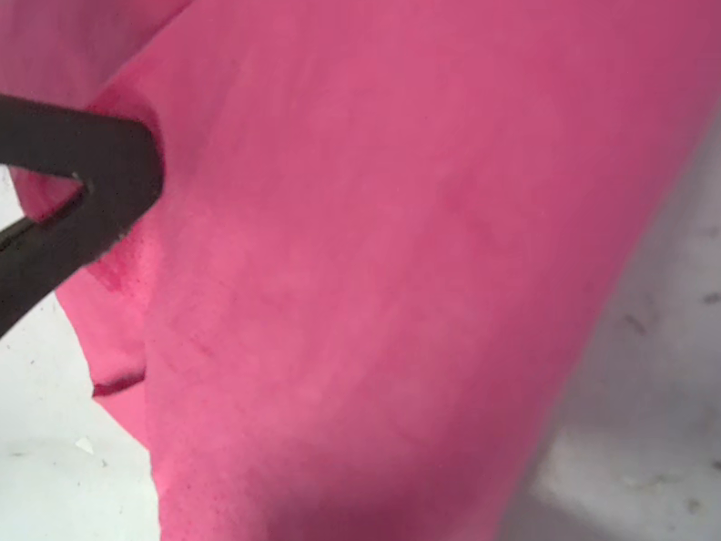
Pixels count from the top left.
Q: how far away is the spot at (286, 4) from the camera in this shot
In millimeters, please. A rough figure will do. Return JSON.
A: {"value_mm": 88}
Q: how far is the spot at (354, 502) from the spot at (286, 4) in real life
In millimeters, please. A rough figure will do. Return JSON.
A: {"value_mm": 73}
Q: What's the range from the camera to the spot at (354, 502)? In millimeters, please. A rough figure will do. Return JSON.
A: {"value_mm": 103}
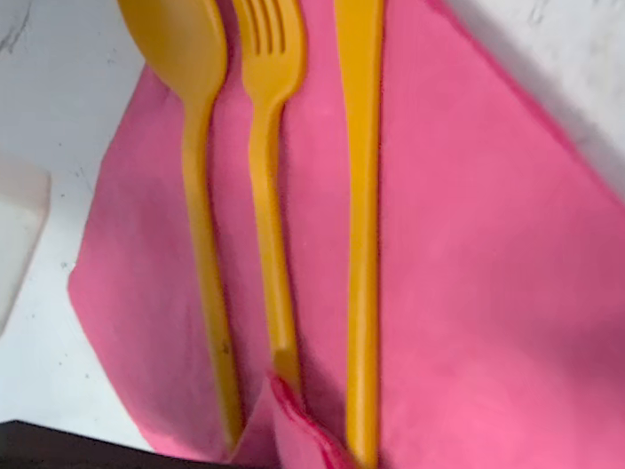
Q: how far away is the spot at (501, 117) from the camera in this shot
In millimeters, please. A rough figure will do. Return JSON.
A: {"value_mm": 115}
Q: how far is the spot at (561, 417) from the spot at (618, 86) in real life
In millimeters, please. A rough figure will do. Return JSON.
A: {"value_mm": 63}
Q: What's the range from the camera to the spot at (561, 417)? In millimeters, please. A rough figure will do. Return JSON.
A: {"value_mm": 119}
